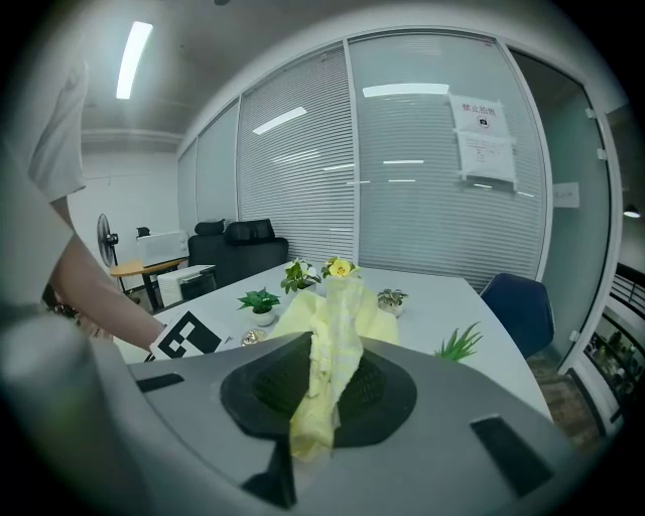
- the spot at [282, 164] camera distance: 95.4 cm
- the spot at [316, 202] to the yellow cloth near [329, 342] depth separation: 80.3 cm
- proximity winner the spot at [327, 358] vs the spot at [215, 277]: The spot at [327, 358]
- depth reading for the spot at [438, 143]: 52.7 cm
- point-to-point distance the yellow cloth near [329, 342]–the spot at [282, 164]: 114.3 cm
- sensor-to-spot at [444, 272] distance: 65.3 cm
